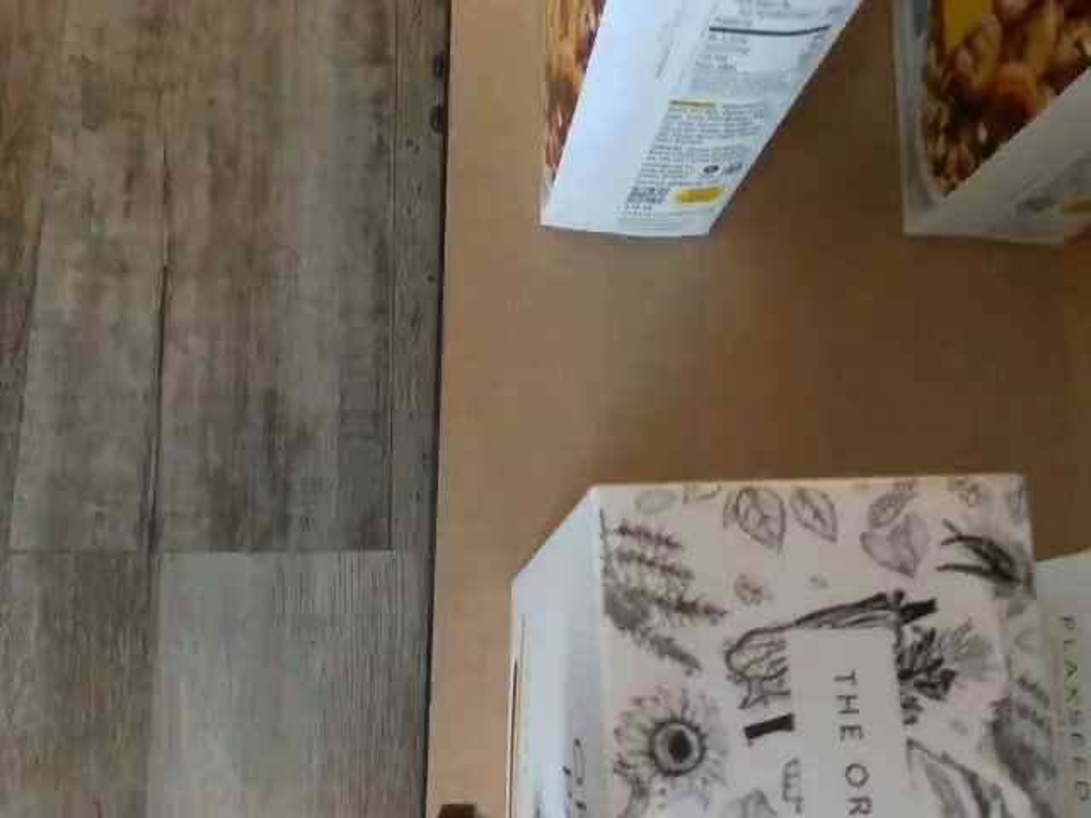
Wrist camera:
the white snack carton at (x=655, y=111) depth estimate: 10.5 inches
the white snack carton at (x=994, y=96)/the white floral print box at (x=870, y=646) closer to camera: the white floral print box
